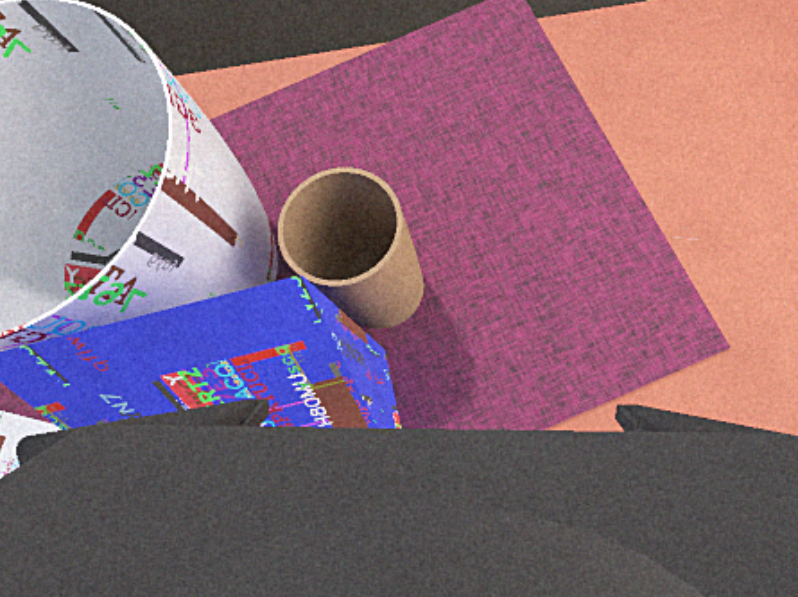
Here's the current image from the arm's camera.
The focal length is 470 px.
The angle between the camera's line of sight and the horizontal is 70 degrees.
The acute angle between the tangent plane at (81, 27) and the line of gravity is 0 degrees.
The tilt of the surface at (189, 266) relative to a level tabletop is 89 degrees.
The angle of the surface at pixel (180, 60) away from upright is 0 degrees.
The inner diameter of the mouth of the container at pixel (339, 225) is 0.064 metres.
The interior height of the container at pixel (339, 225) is 0.107 metres.
